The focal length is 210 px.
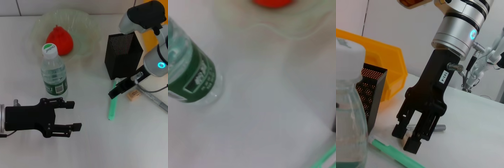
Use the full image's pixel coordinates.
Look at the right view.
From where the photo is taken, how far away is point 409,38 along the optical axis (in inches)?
31.56

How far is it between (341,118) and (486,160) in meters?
0.329

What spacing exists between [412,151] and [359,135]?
0.218m

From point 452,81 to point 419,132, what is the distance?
0.515 m

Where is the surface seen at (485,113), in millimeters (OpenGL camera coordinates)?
(186, -84, -607)

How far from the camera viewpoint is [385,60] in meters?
0.536

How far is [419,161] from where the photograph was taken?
12.94 inches

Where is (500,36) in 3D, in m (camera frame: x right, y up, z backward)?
(0.728, 0.429, -1.929)

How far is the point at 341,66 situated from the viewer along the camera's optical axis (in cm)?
11.2

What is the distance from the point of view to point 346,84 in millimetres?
119

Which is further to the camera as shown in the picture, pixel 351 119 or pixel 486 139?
pixel 486 139

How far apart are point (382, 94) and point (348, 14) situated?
39.3 cm

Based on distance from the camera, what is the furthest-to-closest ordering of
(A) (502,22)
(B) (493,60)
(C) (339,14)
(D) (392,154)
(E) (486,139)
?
(A) (502,22) → (B) (493,60) → (C) (339,14) → (E) (486,139) → (D) (392,154)

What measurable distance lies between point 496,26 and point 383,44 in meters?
2.051

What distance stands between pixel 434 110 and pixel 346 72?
0.228 m

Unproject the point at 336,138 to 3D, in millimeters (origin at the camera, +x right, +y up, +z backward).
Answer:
(-47, -31, -122)

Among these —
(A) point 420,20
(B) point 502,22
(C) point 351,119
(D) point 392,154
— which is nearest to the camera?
(C) point 351,119

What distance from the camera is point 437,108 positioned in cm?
32.9

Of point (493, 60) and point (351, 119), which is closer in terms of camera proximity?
point (351, 119)

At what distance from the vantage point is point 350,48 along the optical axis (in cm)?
11.4

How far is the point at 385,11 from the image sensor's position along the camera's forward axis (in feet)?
2.595

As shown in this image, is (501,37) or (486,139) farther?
(501,37)

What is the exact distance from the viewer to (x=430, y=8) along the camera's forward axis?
762mm
